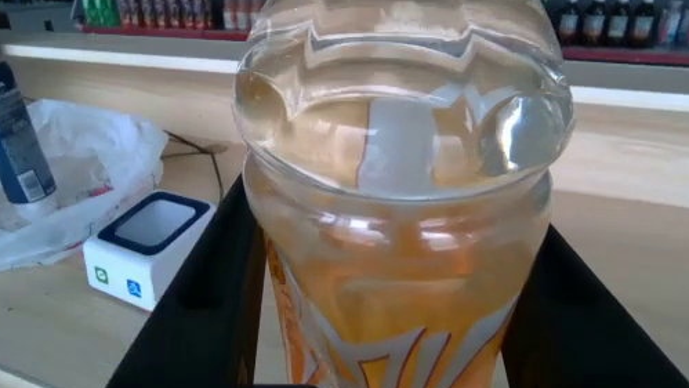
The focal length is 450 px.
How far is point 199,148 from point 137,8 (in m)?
1.62

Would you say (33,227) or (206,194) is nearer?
(33,227)

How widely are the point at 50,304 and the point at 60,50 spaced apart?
474mm

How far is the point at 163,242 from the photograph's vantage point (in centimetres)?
39.9

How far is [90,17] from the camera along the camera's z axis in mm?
2056

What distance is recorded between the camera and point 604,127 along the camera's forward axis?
1.788 feet

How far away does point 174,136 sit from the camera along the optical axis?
2.544 ft

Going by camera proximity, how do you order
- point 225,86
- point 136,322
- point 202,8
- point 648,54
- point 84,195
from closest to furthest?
point 136,322, point 84,195, point 225,86, point 648,54, point 202,8

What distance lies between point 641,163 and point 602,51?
128.5 centimetres

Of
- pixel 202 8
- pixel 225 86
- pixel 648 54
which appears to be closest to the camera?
pixel 225 86

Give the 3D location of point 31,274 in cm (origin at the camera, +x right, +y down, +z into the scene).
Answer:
(-32.3, 8.3, 46.0)

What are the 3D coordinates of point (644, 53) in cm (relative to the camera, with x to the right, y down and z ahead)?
(103.1, -48.6, 156.3)

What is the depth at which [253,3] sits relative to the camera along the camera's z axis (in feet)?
6.49

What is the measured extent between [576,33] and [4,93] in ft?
5.76

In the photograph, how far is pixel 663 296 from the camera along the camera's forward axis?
0.43 m

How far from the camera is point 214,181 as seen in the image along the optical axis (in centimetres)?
64.9

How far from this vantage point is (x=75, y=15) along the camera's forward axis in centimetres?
211.3

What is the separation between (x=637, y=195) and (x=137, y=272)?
577mm

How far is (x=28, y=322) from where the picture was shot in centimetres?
40.1

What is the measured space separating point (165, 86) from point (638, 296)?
74.8 cm

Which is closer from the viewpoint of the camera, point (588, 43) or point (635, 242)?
point (635, 242)

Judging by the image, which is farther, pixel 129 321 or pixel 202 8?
pixel 202 8

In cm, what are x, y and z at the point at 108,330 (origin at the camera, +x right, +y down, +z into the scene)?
(-20.6, 11.9, 39.0)
